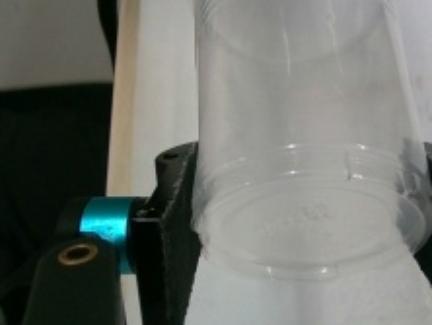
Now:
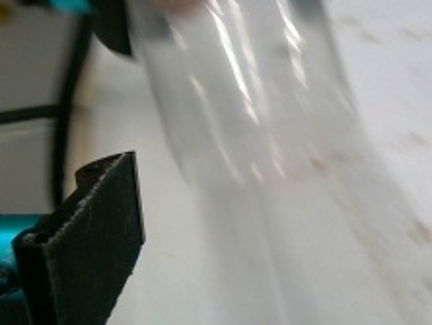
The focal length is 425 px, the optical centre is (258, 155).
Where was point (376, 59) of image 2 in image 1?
out of view
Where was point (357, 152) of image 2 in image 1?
[420, 79]
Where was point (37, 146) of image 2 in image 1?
out of view
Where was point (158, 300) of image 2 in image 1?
hidden
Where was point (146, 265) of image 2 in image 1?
hidden
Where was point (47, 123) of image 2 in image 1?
out of view
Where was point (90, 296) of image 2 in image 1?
on the gripper
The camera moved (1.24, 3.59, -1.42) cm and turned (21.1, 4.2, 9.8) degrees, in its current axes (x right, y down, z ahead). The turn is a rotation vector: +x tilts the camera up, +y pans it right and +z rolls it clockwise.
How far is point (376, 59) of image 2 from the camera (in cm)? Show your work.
Same point in image 1: out of view, so can't triangulate
Estimated depth: about 35.0 cm
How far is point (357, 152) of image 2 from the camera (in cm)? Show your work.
Same point in image 1: (420, 79)
Lens distortion: small
Corrected for the turn = (420, 79) rotated by (-21.1, -4.2, -9.8) degrees = (382, 213)
Parallax in y = 213 - 152 = 61 px
Pixels from centre = 213 - 155 = 58 px
Depth = (focal length * move down - pixels from centre * move ahead) / parallax = (425 * 3.59 - 58 * (-1.42)) / 61 = (1525.75 - (-82.36)) / 61 = 1608.11 / 61 = 26.4 cm
